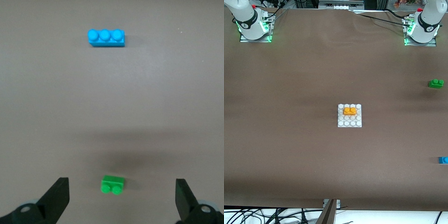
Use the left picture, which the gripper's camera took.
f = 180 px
> Measure longest side of the green brick located at (x=112, y=184).
A: 8.1 in
B: 4.6 in
C: 2.6 in
D: 1.5 in
C
> Is the green brick located at (x=112, y=184) small enough across to fit a 0.7 in opening?
A: No
B: Yes
A
> Guess how far the blue brick located at (x=106, y=37) is from the lens.
A: 78.4 in
B: 38.3 in
C: 9.1 in
D: 18.7 in
D
